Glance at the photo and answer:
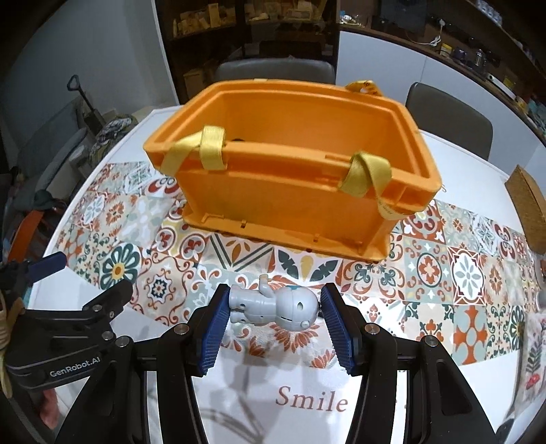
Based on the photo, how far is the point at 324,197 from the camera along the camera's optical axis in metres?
0.185

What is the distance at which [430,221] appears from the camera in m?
0.285

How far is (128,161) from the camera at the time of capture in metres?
0.409

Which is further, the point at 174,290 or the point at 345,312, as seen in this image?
the point at 174,290

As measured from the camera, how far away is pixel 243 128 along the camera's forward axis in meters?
0.322

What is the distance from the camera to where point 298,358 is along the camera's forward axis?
20.1cm

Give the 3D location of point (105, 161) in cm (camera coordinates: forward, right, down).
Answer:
(42.7, -49.0, -21.3)

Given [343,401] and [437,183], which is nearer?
[437,183]

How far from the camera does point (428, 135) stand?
17.09 inches

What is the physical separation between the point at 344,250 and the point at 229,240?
0.151 m

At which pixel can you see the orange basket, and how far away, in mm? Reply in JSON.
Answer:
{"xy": [293, 164], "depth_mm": 158}

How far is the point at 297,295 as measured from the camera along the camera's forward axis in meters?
0.103

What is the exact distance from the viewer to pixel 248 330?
219mm

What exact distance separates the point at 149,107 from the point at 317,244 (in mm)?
1767

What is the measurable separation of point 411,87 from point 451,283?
1.731ft

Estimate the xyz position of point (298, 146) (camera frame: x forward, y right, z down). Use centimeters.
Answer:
(33.0, 3.8, -14.9)

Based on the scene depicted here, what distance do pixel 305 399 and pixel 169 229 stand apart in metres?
0.295

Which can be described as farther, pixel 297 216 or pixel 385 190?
pixel 297 216
